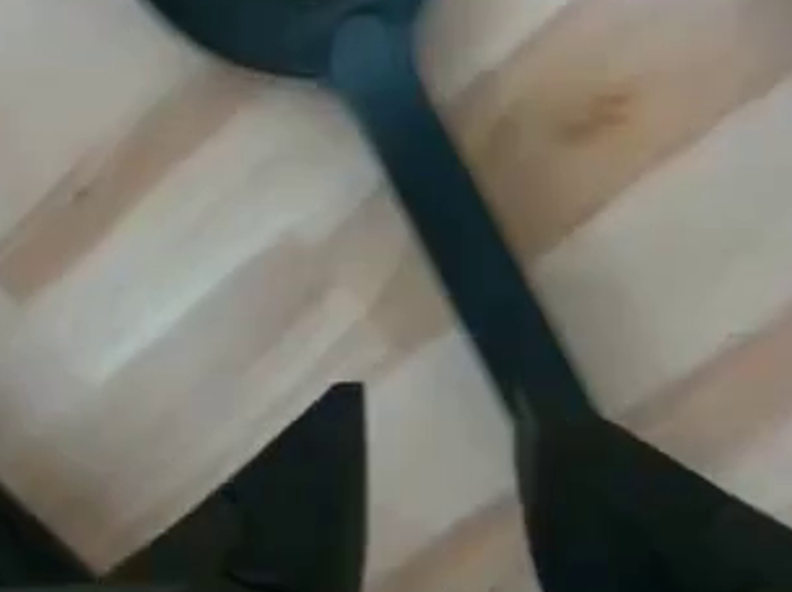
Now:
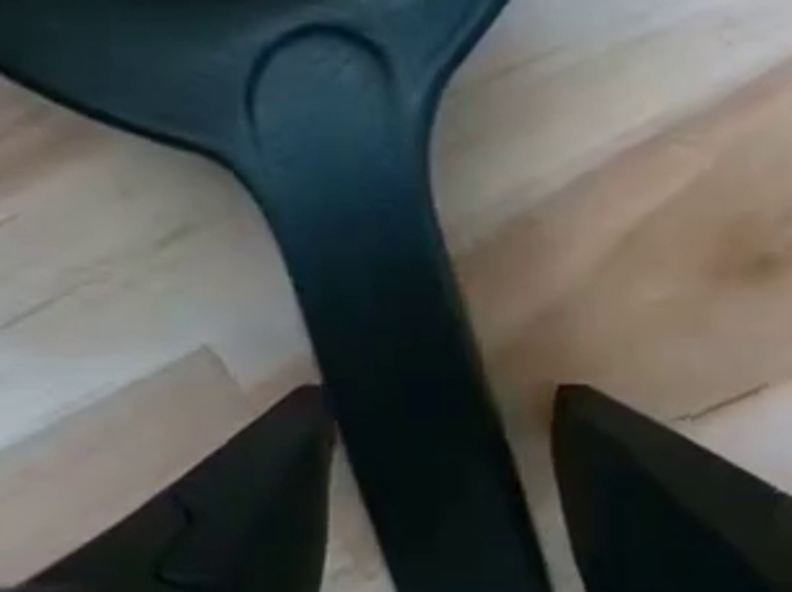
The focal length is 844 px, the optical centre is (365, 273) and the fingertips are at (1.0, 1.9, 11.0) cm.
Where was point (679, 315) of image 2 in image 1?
[540, 163]
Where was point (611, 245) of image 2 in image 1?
[494, 125]
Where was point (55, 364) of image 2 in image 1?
[214, 252]
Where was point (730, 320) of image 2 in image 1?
[570, 161]
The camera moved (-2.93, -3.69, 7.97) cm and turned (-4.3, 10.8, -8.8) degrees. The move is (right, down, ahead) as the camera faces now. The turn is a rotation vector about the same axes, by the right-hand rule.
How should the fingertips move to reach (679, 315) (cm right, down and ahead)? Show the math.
Match in image 1: (540, 163)
Lens distortion: small
With the camera's turn undone = (540, 163) rotated by (4.3, -10.8, 8.8) degrees = (399, 117)
Disparity in x = 399 − 679 = -280 px
Pixels from centre = 399 − 365 = 34 px
Depth = (focal length × move right − pixels from centre × move ahead) / disparity = (844 × (-2.93) − 34 × 7.97) / (-280) = (-2472.92 − 270.98) / (-280) = -2743.9 / (-280) = 9.8 cm
Right of the camera = (x − centre x) × depth / focal length = (679 − 365) × 9.8 / 844 = 3.6 cm
Down from the camera = (y − centre y) × depth / focal length = (315 − 273) × 9.8 / 844 = 0.5 cm
From the fingertips = (right, down, depth) − fingertips = (3.6, 0.5, 9.8) − (1.0, 1.9, 11.0) = (2.6, -1.4, -1.2) cm
Would closing now pinch that exact spot? maybe
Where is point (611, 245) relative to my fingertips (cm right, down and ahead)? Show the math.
Match in image 1: (494, 125)
Lens distortion: small
With the camera's turn undone = (494, 125) rotated by (4.3, -10.8, 8.8) degrees = (361, 71)
Disparity in x = 361 − 611 = -250 px
Pixels from centre = 361 − 365 = -4 px
Depth = (focal length × move right − pixels from centre × move ahead) / disparity = (844 × (-2.93) − (-4) × 7.97) / (-250) = (-2472.92 − (-31.88)) / (-250) = -2441.04 / (-250) = 9.8 cm
Right of the camera = (x − centre x) × depth / focal length = (611 − 365) × 9.8 / 844 = 2.9 cm
Down from the camera = (y − centre y) × depth / focal length = (245 − 273) × 9.8 / 844 = -0.3 cm
From the fingertips = (right, down, depth) − fingertips = (2.9, -0.3, 9.8) − (1.0, 1.9, 11.0) = (1.9, -2.2, -1.2) cm
Would closing now pinch that exact spot? no
